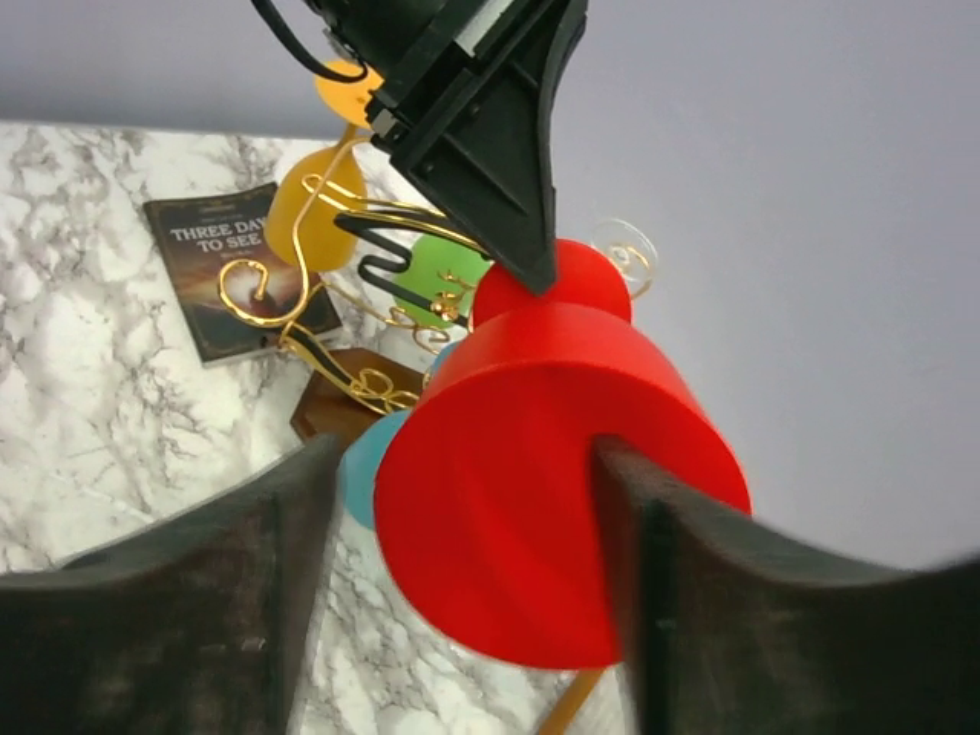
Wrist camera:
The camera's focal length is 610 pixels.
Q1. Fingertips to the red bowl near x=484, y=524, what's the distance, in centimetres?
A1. I'd put it at 2.0 cm.

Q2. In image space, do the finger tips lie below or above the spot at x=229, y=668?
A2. In the shot, the finger tips are above the spot at x=229, y=668.

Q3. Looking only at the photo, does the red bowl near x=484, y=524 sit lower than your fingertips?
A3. Yes.

